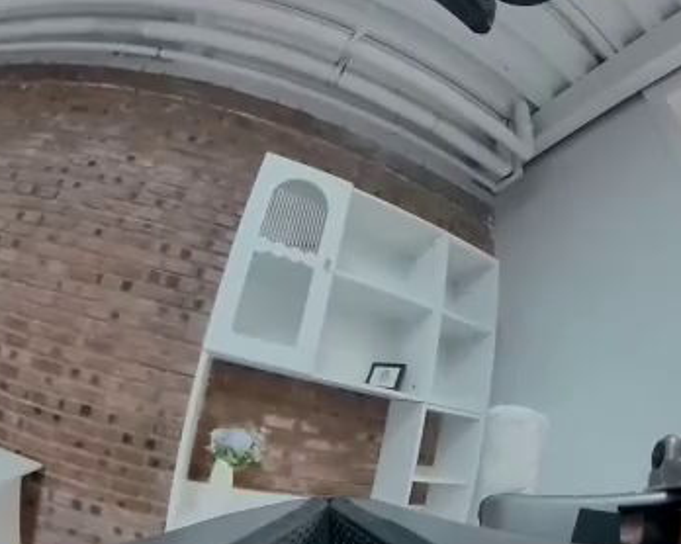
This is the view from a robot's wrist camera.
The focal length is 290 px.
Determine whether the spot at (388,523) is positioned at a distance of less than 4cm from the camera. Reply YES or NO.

NO.

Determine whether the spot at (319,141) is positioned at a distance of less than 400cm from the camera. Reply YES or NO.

YES.

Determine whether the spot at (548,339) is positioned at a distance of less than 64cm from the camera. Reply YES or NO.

NO.

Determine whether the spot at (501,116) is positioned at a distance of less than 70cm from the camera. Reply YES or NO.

NO.

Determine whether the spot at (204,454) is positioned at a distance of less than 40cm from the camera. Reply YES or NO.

NO.

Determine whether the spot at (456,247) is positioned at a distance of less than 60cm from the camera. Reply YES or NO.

NO.

